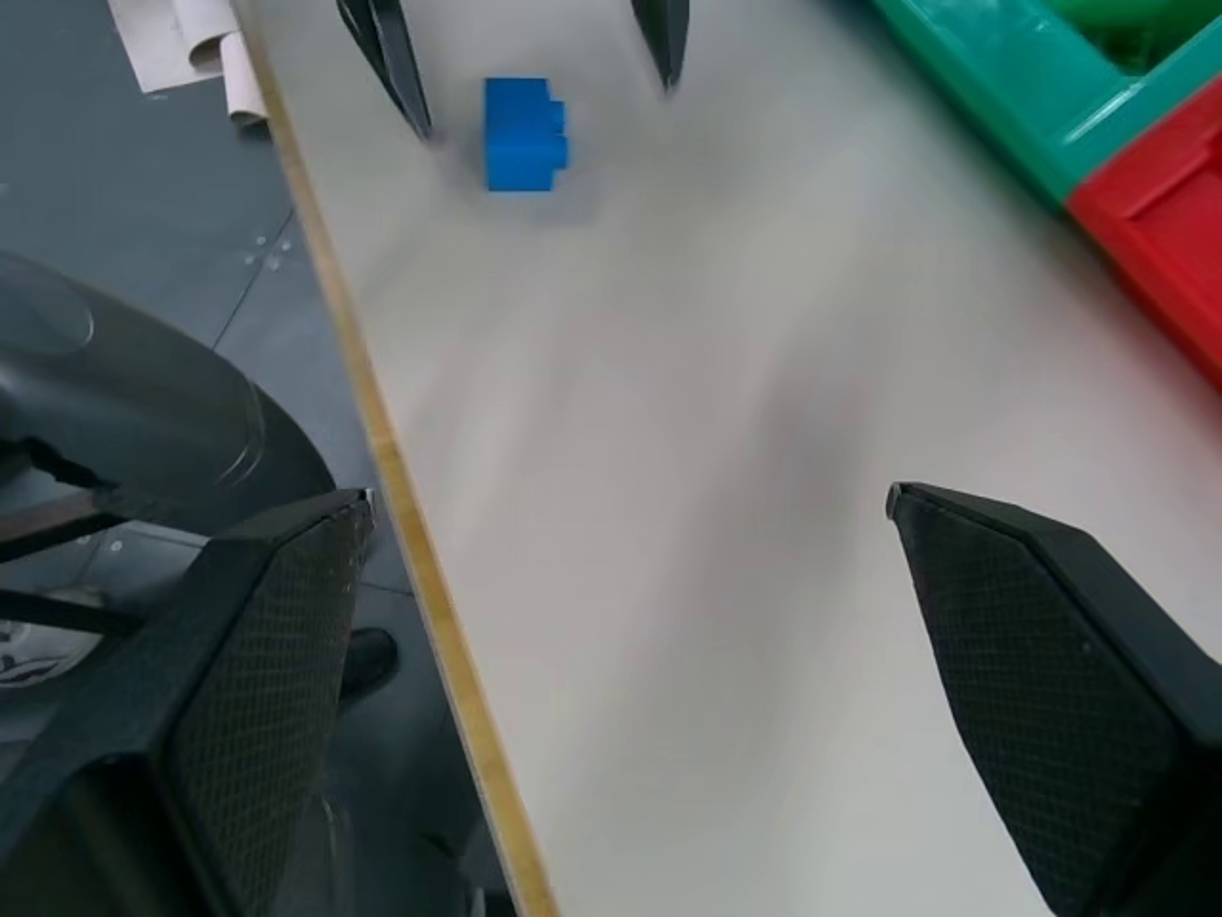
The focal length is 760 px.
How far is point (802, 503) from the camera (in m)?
0.17
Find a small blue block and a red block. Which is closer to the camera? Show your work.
Small blue block: at (524, 119), depth: about 21.0 cm
Red block: at (1152, 205), depth: about 18.5 cm
Comparison: 18.5 < 21.0
Answer: red block
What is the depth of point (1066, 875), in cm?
6.8
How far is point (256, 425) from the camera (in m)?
0.42
